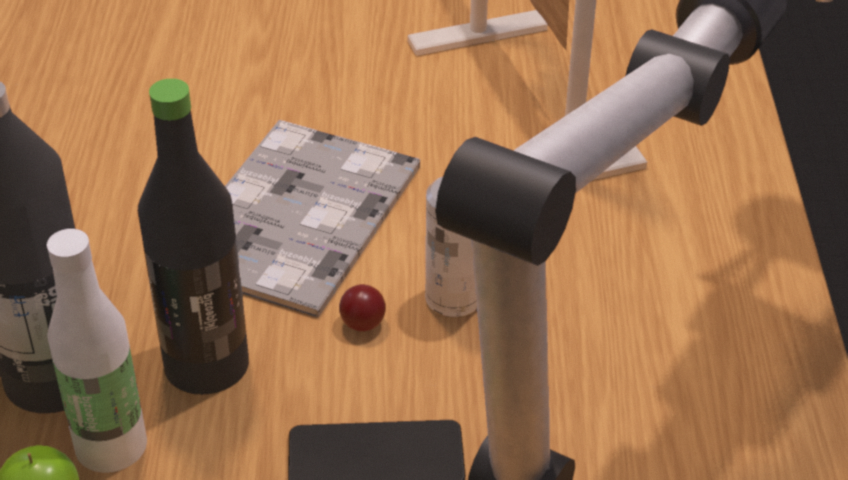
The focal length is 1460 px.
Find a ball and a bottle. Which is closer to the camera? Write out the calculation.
Ball: pixel (362, 307), depth ≈ 130.4 cm
Bottle: pixel (93, 361), depth ≈ 112.3 cm
Depths: 112.3 < 130.4
Answer: bottle
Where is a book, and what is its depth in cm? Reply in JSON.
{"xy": [310, 212], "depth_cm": 143.7}
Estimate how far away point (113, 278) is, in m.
1.382
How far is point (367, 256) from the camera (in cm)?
140.6
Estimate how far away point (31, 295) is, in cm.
116.4
